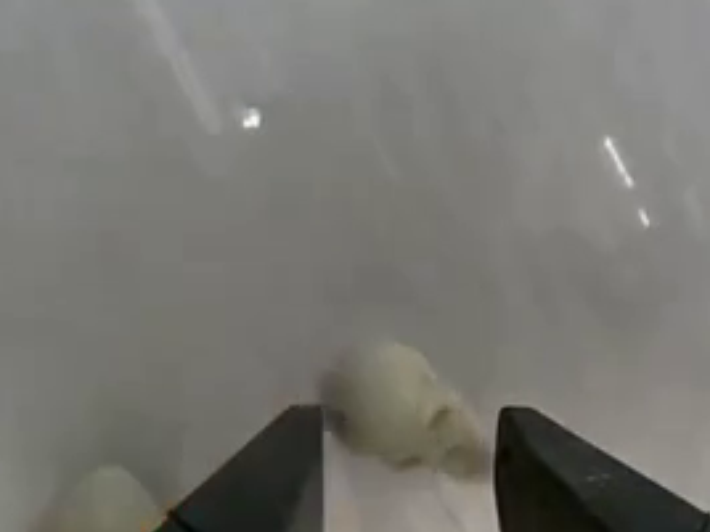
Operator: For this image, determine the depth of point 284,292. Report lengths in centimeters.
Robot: 12.1 centimeters
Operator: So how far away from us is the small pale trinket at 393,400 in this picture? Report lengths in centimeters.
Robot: 12.2 centimeters
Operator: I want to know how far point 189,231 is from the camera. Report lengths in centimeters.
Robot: 11.9 centimeters
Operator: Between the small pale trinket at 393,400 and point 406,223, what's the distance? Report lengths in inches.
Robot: 1.0 inches
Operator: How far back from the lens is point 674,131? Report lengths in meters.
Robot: 0.117 meters
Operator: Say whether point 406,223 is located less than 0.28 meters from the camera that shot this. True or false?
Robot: true
